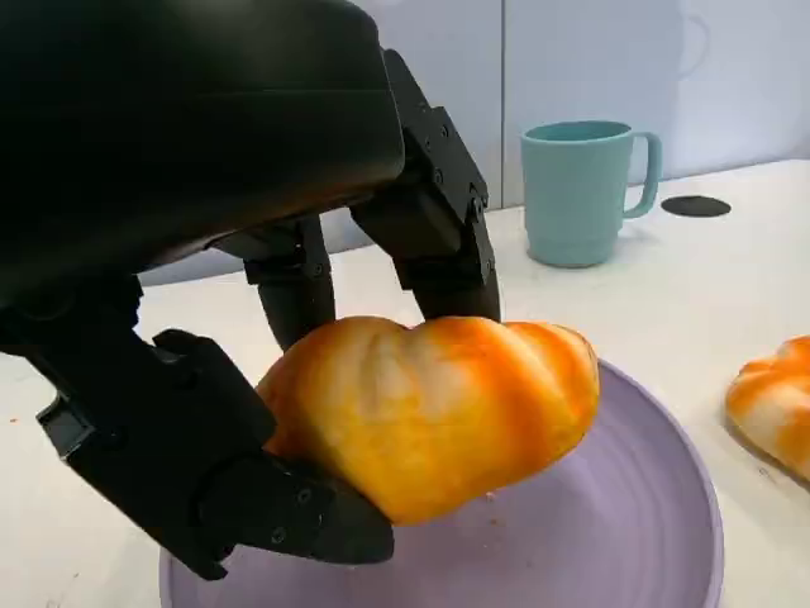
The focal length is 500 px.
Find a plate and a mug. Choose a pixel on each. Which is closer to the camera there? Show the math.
Plate: pixel (616, 528), depth ≈ 18.6 cm
Mug: pixel (575, 161), depth ≈ 33.3 cm
Compare the depths: 18.6 < 33.3
Closer: plate
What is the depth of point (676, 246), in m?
0.40
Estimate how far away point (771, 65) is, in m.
0.49
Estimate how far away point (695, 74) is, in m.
0.48
